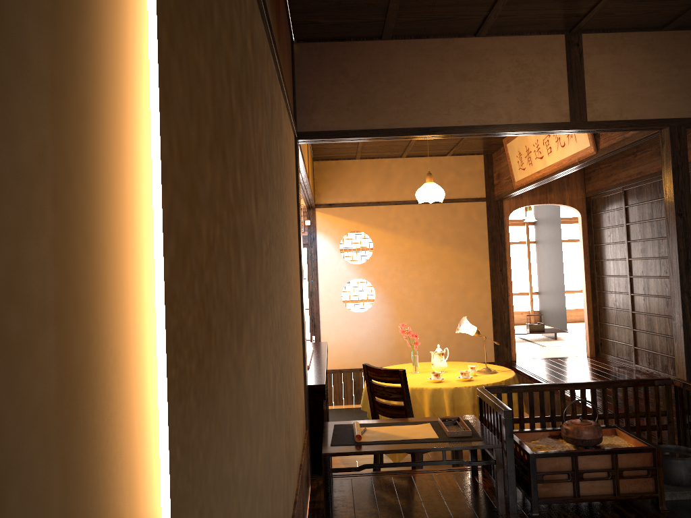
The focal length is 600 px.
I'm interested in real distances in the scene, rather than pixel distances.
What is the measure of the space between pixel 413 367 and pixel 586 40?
3101 millimetres

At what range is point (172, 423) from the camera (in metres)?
0.66

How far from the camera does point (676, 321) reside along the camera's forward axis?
363 cm

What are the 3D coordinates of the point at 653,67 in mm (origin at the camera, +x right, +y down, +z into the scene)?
(1879, -1061, 3648)

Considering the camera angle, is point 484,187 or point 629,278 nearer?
point 629,278

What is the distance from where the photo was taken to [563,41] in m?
3.64

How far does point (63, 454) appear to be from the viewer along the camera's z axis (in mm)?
527

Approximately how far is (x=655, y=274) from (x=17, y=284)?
6.53 metres

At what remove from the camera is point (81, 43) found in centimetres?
61

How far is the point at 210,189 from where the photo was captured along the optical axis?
929mm

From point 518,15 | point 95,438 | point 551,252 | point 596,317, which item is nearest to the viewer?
point 95,438

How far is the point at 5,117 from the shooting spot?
45cm

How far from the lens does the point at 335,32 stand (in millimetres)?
3505

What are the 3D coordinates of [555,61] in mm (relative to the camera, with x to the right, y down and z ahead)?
(1274, -1099, 3638)

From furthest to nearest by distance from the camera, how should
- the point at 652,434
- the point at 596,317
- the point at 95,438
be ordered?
the point at 596,317, the point at 652,434, the point at 95,438

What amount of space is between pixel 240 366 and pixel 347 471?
1.95 m

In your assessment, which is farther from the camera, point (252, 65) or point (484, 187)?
point (484, 187)

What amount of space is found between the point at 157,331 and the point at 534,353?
19.1 feet

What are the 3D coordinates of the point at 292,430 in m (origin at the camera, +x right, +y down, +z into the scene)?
(-0.21, 0.76, 2.41)

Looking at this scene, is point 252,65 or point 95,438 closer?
point 95,438

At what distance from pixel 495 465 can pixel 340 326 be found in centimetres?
455

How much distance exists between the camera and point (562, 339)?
30.3 feet

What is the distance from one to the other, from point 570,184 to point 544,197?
38 centimetres
